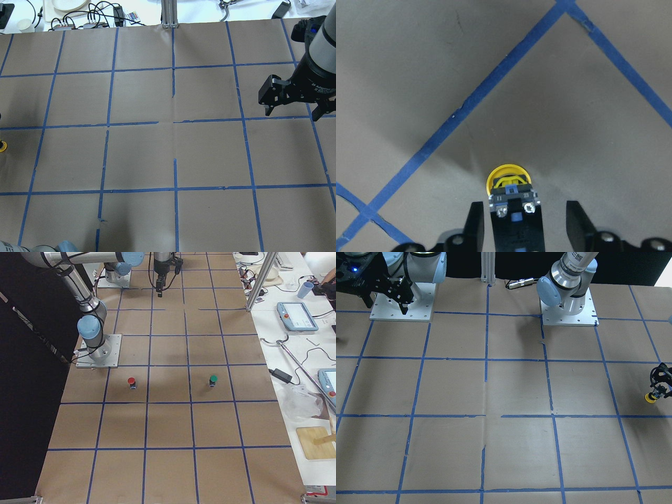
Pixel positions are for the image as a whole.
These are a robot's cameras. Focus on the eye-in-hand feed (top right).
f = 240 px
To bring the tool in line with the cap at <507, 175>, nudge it left.
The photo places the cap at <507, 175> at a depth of 19 cm.
